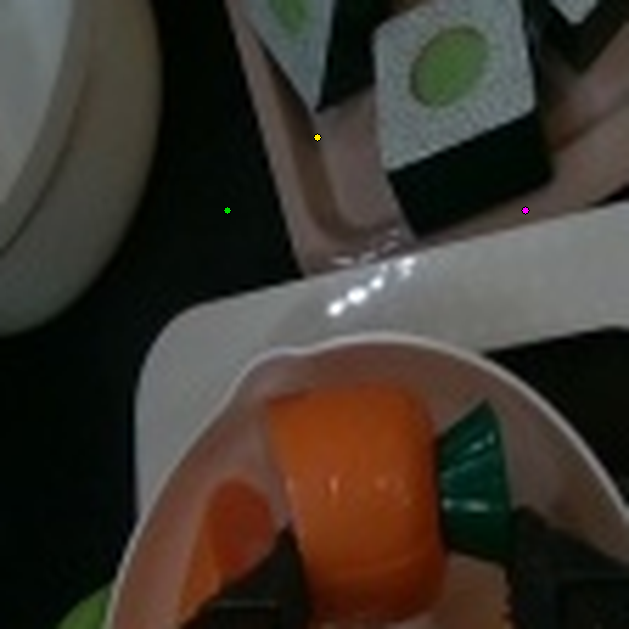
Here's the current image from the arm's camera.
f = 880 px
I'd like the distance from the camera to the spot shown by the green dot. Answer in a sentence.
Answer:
That's 0.29 metres.
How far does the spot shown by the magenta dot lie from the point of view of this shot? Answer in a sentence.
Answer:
The spot shown by the magenta dot sits about 0.23 metres away.
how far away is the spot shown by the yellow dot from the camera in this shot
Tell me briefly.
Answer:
Approximately 0.28 metres.
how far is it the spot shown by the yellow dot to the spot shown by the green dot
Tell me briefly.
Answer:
0.03 metres or so.
